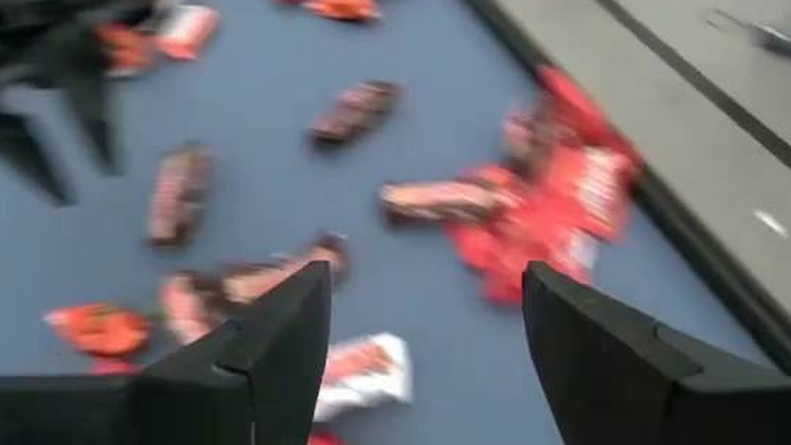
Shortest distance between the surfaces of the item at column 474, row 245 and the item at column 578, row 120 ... 10 cm
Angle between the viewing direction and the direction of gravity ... 31°
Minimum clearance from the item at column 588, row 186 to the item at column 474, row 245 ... 5 cm
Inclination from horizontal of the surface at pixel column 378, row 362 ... 19°
